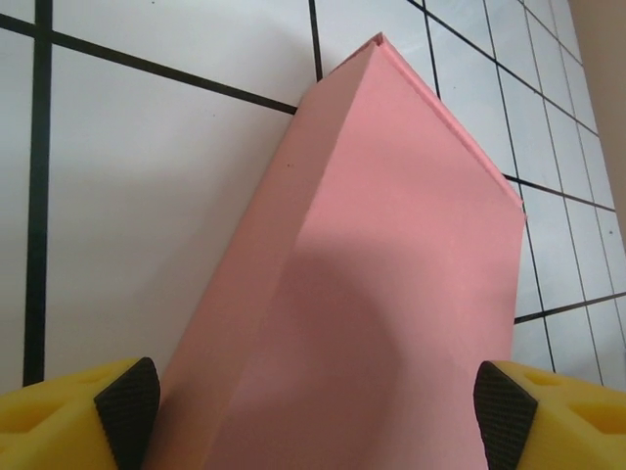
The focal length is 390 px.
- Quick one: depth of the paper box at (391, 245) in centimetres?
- 11.6 centimeters.
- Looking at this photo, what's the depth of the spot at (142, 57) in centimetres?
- 11.8 centimeters.
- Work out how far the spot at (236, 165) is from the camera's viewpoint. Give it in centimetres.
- 13.2 centimeters.
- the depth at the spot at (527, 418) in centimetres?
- 7.2 centimeters.
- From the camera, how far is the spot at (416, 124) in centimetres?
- 13.4 centimeters.
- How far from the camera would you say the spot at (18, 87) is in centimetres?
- 9.6 centimeters.
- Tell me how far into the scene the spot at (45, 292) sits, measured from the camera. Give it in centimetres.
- 9.1 centimeters.
